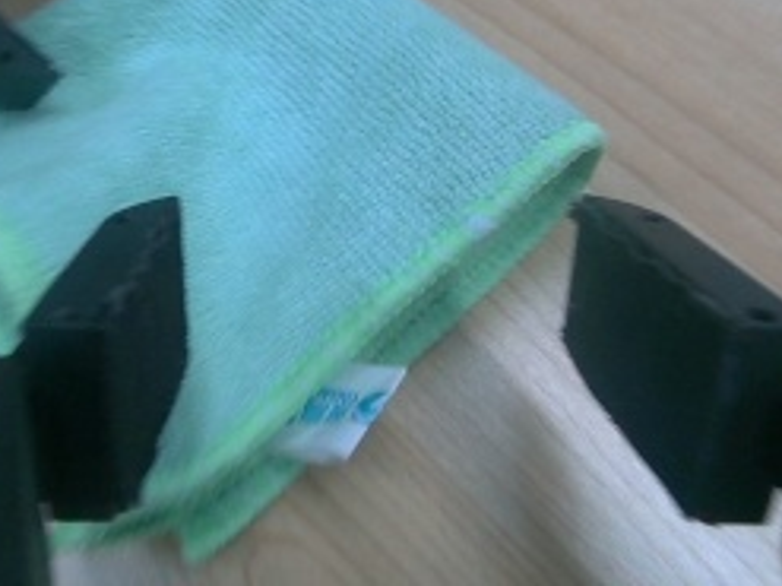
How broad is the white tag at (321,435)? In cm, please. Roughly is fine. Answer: Approx. 1 cm
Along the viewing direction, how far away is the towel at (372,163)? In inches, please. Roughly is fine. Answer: Approx. 6 in
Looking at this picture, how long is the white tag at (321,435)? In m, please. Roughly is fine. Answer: Approx. 0.02 m
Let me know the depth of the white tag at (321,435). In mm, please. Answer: Approx. 125 mm
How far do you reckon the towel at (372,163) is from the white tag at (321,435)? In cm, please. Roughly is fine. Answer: Approx. 6 cm
